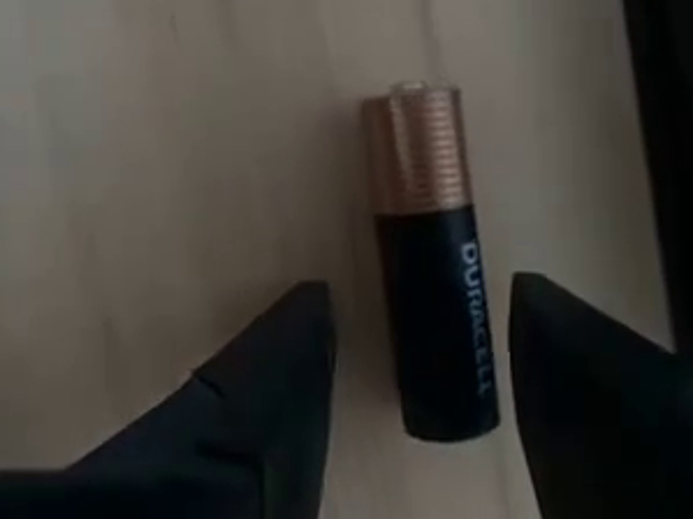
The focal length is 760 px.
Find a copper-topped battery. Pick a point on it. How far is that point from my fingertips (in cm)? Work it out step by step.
Where the fingertips would meet: pixel (405, 309), depth ~ 10.9 cm
Copper-topped battery: pixel (413, 117), depth ~ 9.9 cm
Ahead = object depth - fingertip depth = 9.9 - 10.9 = -1.0 cm
Right of the fingertips ~ 0.0 cm
Down from the fingertips ~ -2.7 cm
Distance = sqrt(ahead**2 + right**2 + down**2) = sqrt((-1.0)**2 + 0.0**2 + (-2.7)**2) = 2.9 cm
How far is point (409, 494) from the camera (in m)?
0.113
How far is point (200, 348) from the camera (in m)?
0.106
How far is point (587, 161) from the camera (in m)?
0.120
